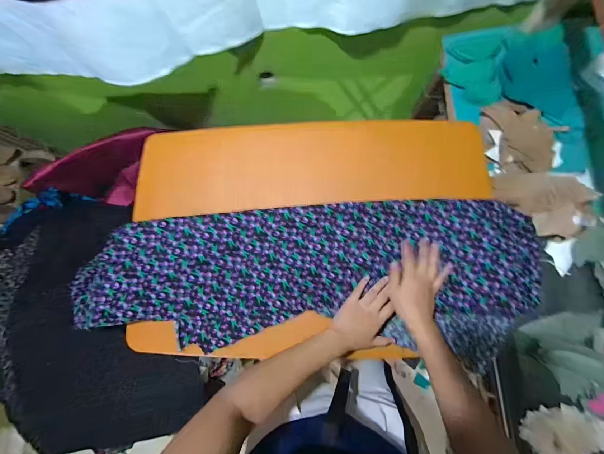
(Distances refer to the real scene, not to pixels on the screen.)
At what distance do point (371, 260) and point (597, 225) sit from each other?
0.54 m

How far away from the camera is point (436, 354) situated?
409 millimetres

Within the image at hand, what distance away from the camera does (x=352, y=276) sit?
0.53 m

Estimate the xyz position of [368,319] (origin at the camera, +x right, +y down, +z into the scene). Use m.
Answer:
(0.114, 0.160, 0.475)

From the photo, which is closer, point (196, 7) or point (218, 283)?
point (218, 283)

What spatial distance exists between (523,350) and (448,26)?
867mm

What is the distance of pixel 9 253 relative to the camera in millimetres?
715

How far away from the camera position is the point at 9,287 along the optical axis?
0.69 meters

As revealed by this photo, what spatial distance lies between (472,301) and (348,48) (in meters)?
0.87

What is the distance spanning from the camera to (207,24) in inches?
27.65

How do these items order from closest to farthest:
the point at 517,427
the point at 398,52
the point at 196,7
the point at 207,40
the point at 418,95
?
the point at 517,427 → the point at 196,7 → the point at 207,40 → the point at 398,52 → the point at 418,95

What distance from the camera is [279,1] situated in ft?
2.25

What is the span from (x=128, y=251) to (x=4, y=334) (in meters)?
0.41

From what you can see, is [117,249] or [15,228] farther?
[15,228]

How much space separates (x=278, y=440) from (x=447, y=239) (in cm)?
45.5

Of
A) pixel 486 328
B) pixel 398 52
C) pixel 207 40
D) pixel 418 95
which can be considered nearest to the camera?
pixel 486 328

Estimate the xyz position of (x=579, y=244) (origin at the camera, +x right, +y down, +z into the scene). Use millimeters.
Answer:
(623, 38, 619)

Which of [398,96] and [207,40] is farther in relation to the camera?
[398,96]

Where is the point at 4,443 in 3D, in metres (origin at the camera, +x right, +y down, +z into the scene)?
(-1.381, 1.001, 1.278)

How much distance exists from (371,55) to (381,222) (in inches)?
27.42

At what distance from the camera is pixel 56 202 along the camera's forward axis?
3.249ft

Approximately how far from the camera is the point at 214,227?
0.55 metres

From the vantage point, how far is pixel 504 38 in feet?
2.23
